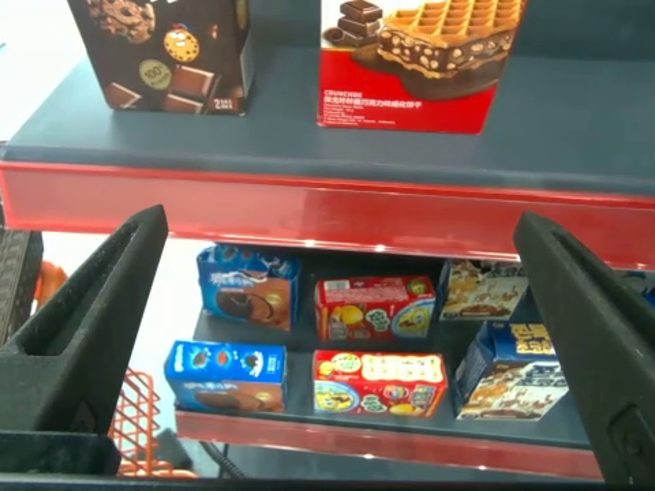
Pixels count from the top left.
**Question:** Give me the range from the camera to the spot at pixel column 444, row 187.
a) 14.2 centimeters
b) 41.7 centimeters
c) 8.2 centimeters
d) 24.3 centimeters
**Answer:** d

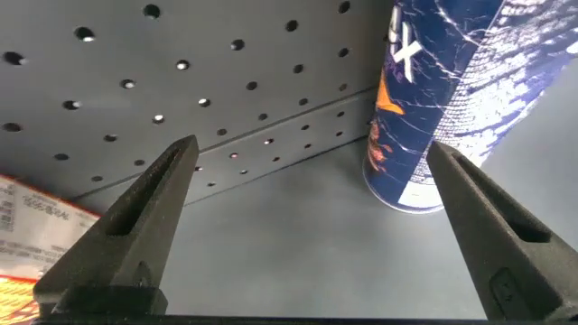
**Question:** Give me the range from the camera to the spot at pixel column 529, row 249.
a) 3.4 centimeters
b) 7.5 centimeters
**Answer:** b

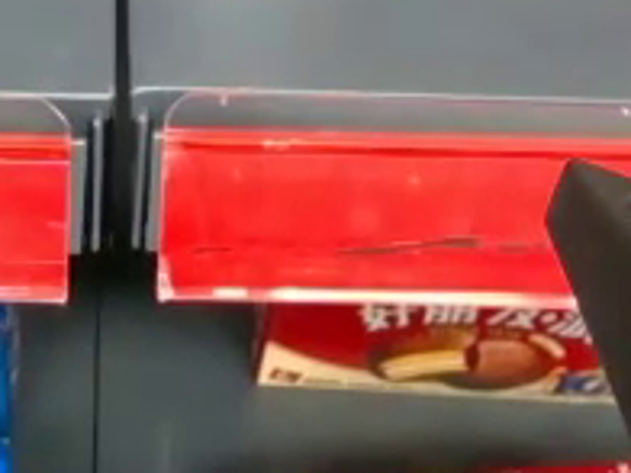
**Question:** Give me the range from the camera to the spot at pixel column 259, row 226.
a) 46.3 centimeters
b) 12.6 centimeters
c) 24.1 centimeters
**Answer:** c

